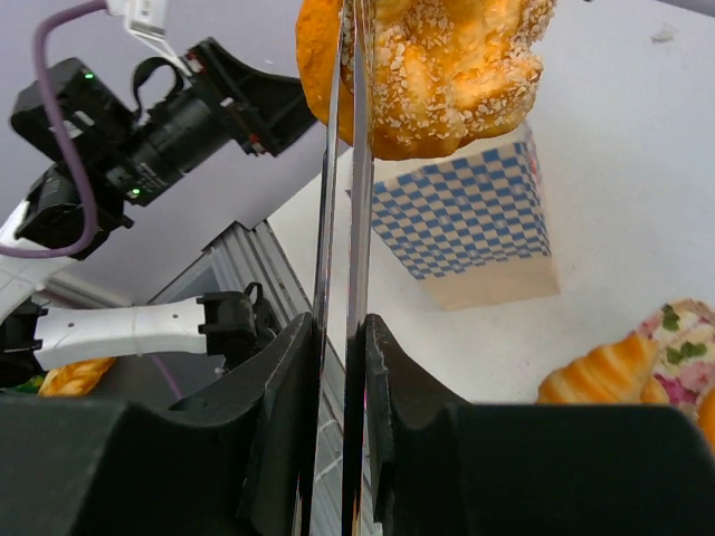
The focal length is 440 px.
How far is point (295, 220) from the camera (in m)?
0.823
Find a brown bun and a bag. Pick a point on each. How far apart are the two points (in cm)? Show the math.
Brown bun: at (455, 67), depth ~ 16.2 cm
Bag: at (460, 218), depth ~ 40.3 cm
Difference in the image plane ~ 6.4 cm
Depth difference = 40.3 - 16.2 = 24.1 cm
Straight-line distance = sqrt(difference in the image plane**2 + depth difference**2) = sqrt(6.4**2 + 24.1**2) = 24.9 cm
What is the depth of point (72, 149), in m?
0.336
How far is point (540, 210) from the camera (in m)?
0.386
